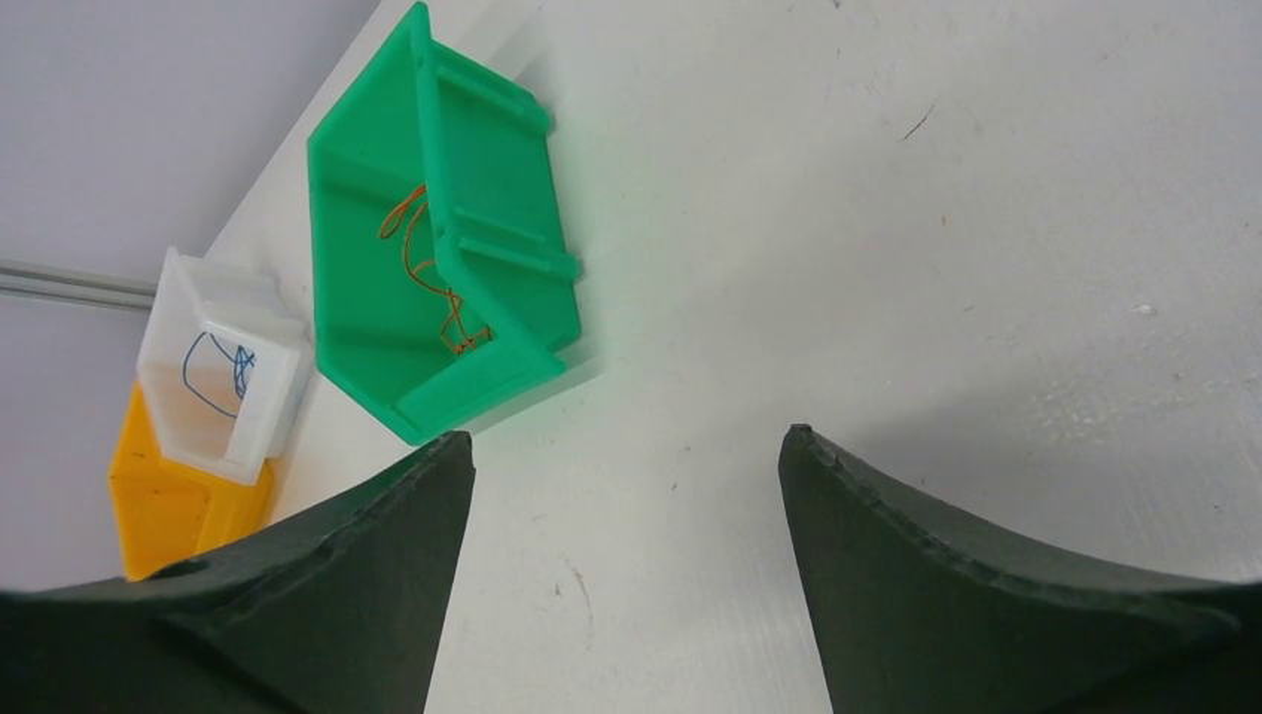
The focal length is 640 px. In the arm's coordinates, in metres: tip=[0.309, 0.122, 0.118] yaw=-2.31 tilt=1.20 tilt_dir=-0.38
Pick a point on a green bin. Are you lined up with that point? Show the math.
Green bin: at (435, 125)
Spot straight below the gripper: (833, 451)
Error right in the image ≈ -0.132 m
Error up in the image ≈ 0.141 m
Image right, in the arm's axes = (cos(yaw), sin(yaw)) = (cos(-2.31), sin(-2.31)) = (-0.674, -0.739)
Image up, in the arm's axes = (-sin(yaw), cos(yaw)) = (0.739, -0.674)
Move = error right × image right + error up × image up = -0.132 × (-0.674, -0.739) + 0.141 × (0.739, -0.674) = (0.193, 0.003) m
Target = tip + move = (0.309, 0.122) + (0.193, 0.003) = (0.502, 0.125) m
Length of the move = √(0.193² + 0.003²) = 0.193 m
Lined up (within 0.02 m)? 0.193 ≥ 0.02, so no
